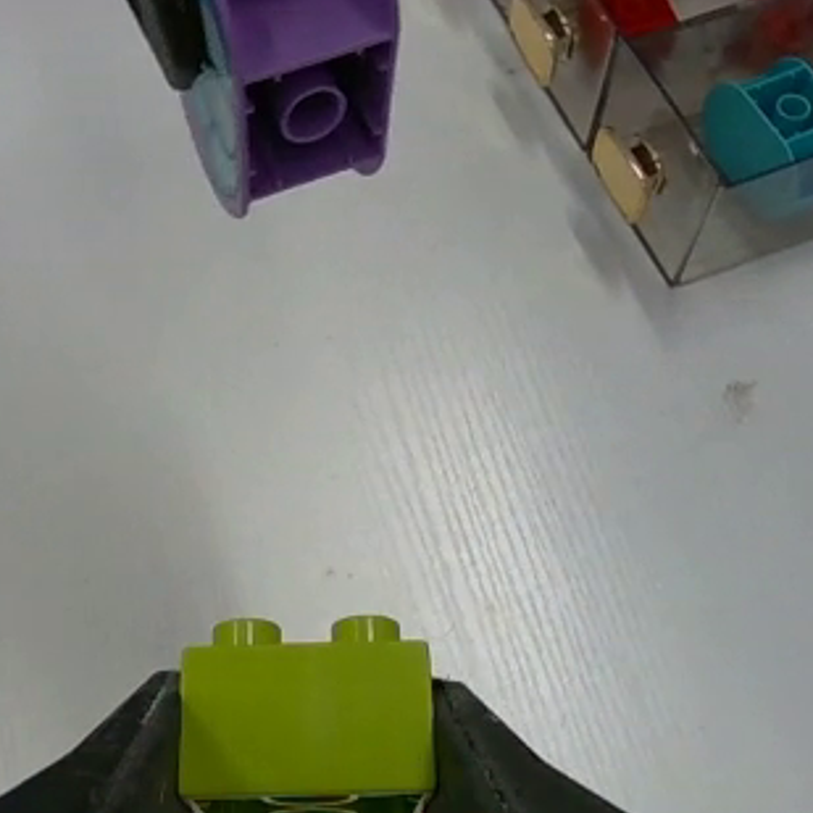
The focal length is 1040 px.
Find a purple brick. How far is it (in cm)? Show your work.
Location: (290, 109)
Edges: (206, 71), (393, 71)
Span in the image = 393 − 206 = 187 px
Real span ≈ 3.4 cm
Depth = focal length × real span / span in the image = 1040 × 3.4 / 187 = 18.9 cm
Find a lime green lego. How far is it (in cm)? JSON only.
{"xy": [306, 735], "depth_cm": 12.9}
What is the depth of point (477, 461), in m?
0.404
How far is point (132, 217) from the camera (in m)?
0.457
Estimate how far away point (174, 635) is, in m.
0.383
